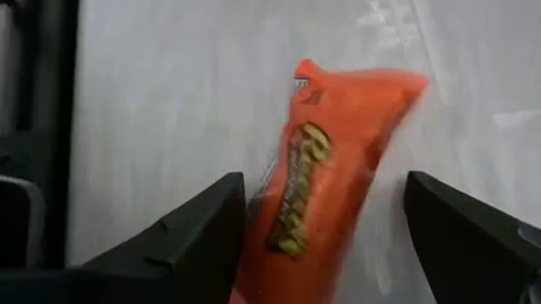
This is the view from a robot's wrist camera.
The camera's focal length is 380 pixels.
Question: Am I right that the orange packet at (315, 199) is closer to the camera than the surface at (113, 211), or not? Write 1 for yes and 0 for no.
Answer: 1

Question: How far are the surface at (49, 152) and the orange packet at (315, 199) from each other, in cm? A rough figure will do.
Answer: 8

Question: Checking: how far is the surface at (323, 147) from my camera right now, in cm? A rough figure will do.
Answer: 9

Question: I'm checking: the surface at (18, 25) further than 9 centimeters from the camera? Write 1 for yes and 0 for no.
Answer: 1

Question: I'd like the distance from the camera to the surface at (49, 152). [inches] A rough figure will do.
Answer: 5

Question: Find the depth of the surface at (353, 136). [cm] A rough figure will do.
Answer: 10

